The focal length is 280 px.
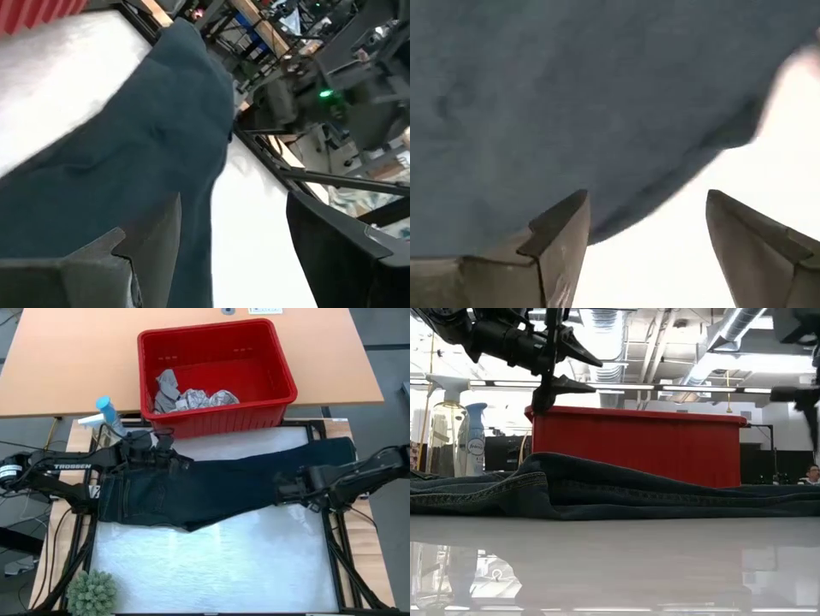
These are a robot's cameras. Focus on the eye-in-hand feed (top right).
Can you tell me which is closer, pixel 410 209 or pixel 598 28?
pixel 598 28

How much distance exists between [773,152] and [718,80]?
0.202 ft

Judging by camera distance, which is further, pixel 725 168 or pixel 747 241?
pixel 725 168

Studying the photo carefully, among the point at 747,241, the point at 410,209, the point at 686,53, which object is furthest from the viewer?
the point at 410,209

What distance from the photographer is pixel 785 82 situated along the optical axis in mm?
167

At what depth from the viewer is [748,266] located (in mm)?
74

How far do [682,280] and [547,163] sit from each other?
0.12m

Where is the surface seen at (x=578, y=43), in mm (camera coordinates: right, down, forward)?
(-21, -64, 161)

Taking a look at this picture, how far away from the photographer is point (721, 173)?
0.592 ft

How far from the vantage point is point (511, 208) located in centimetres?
20.2

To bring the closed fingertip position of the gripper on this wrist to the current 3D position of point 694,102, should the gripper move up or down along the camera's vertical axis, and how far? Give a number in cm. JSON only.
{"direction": "up", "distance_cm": 4.8}

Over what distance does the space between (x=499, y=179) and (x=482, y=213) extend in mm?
35

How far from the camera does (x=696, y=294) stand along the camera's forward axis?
7.57 inches

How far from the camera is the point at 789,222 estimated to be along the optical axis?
0.17 meters

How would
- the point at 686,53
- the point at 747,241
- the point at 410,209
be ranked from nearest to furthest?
the point at 747,241
the point at 686,53
the point at 410,209

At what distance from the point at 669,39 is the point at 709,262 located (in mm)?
147

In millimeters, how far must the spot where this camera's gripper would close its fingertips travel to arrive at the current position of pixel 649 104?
73

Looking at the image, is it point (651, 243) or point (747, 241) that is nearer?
point (747, 241)

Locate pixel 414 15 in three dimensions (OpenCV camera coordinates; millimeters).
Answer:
(-124, -86, 173)

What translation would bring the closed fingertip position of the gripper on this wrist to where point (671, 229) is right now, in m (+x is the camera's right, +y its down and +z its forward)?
(0.027, 0.034, 0.083)

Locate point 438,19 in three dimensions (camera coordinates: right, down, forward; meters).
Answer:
(-0.109, -0.083, 0.172)

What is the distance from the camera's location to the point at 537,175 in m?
0.19

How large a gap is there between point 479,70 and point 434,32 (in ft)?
0.11

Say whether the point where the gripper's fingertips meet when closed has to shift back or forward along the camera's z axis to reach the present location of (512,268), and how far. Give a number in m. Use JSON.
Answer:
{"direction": "back", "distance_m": 0.063}

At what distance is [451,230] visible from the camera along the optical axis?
22.2 centimetres

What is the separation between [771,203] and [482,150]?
0.652 feet

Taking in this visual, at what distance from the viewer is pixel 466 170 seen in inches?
8.16
